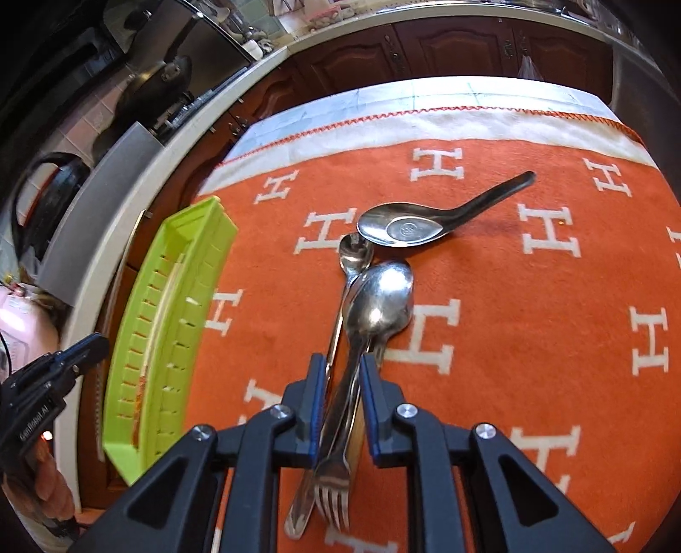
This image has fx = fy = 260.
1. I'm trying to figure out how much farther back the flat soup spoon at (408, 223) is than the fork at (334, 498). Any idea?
Subtracting the depth of the fork at (334, 498) from that of the flat soup spoon at (408, 223) gives 2.7 inches.
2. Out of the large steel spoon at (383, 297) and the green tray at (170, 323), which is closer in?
Checking the large steel spoon at (383, 297) against the green tray at (170, 323), the one with less depth is the large steel spoon.
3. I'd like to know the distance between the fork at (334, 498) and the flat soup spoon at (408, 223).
The distance from the fork at (334, 498) to the flat soup spoon at (408, 223) is 6.8 inches.
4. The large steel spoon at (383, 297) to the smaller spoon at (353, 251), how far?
The large steel spoon at (383, 297) and the smaller spoon at (353, 251) sit about 1.8 inches from each other.
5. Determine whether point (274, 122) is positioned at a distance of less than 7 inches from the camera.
No.
